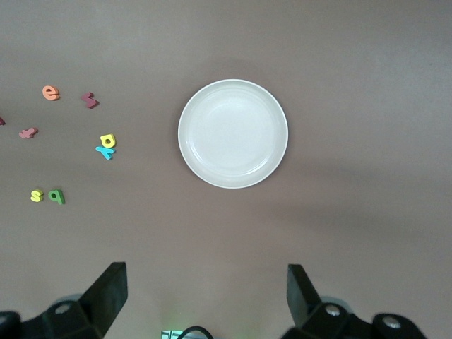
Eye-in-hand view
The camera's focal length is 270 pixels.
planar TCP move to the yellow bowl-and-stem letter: 22.0 cm to the left, 7.5 cm up
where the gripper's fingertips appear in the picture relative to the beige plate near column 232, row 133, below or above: below
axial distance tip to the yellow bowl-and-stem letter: 38.3 cm
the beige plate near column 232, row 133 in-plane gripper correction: 2.2 cm to the right, 8.9 cm up
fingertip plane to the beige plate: 36.2 cm
